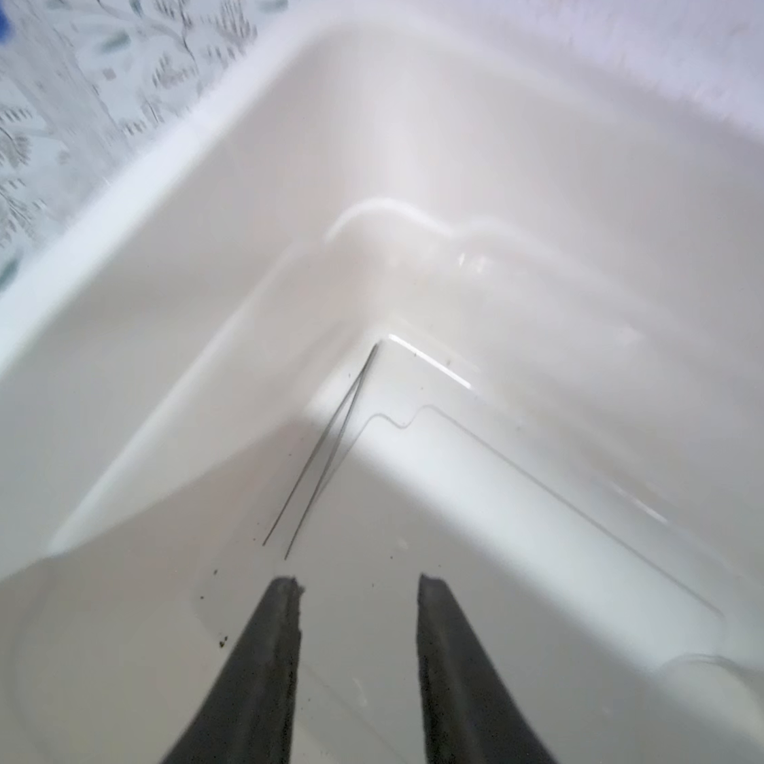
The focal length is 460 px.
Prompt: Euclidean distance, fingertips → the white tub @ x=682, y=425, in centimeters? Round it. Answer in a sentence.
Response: I'd put it at 16 centimetres.

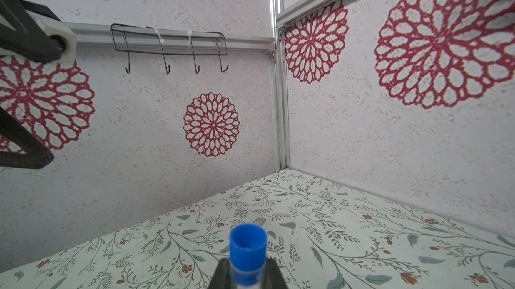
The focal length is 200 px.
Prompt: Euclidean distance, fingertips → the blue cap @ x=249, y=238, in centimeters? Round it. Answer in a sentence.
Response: I'd put it at 2 centimetres.

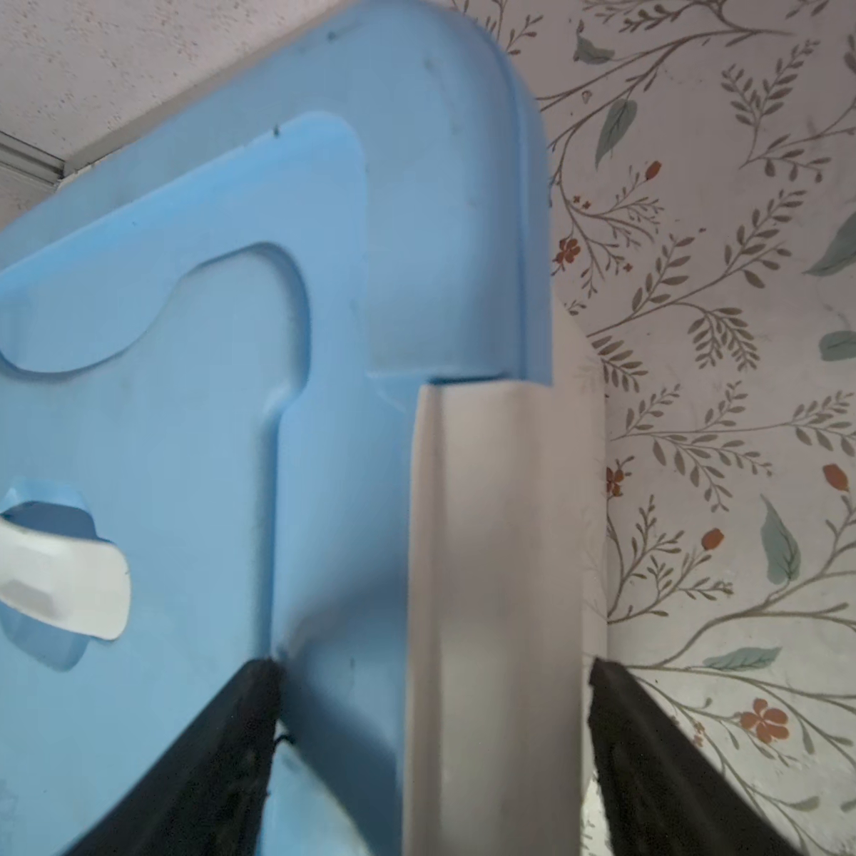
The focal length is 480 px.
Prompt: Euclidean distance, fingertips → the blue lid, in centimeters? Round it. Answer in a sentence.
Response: I'd put it at 10 centimetres.

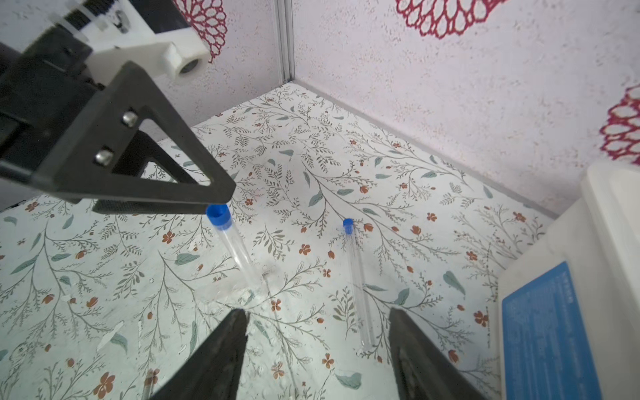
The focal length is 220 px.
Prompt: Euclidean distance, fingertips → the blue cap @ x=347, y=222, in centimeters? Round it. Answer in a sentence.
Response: I'd put it at 25 centimetres.

